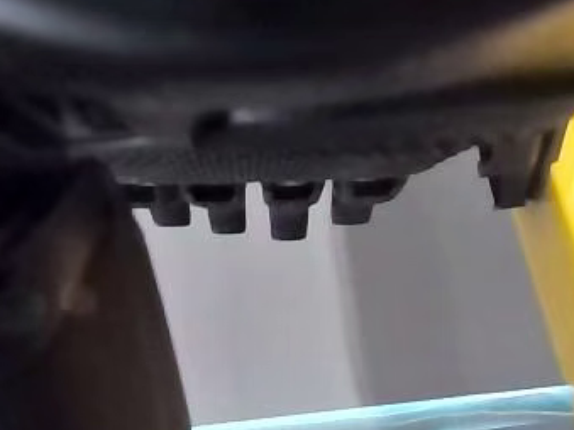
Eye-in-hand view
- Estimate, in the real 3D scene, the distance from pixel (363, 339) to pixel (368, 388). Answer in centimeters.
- 1.5 cm
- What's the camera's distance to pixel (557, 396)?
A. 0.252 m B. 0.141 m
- B.
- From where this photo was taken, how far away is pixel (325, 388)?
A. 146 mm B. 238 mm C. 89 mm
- A.
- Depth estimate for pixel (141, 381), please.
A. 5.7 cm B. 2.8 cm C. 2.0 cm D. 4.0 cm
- A.
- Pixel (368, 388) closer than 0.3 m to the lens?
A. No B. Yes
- B.
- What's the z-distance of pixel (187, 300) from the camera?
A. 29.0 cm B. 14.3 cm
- B.
